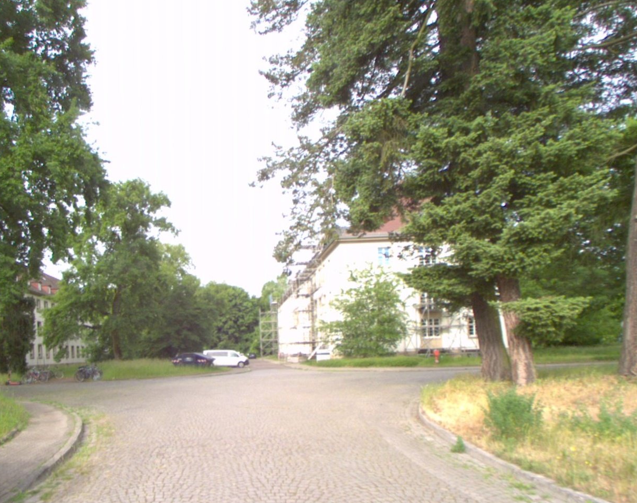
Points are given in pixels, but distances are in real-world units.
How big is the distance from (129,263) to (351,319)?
83.3ft

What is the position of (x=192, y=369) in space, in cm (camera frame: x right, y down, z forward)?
(-985, 906, 3567)

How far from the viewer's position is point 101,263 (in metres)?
49.5

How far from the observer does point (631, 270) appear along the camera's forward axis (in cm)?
1260

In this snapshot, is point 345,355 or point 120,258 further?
point 120,258

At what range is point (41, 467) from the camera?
6298mm

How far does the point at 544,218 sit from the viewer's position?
11631mm

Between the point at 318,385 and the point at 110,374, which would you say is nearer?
the point at 318,385

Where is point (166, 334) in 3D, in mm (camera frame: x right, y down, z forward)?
(-21172, 11120, 63226)

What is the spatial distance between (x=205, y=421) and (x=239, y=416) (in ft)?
4.32

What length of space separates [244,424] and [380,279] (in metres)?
31.2

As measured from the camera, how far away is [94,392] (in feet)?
67.3

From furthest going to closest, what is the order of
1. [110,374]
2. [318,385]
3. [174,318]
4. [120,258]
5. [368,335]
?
[174,318], [120,258], [368,335], [110,374], [318,385]

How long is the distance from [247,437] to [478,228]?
7009 mm

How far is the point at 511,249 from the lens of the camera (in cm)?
1164

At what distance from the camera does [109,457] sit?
7.34 meters

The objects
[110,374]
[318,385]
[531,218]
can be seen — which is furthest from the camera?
[110,374]

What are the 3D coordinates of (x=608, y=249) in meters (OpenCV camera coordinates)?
(8.26, 0.18, 16.32)

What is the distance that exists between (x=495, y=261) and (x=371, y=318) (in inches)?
1194

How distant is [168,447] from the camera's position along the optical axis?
8.03 m

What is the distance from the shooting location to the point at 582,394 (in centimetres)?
1121

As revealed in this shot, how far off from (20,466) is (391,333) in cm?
3558
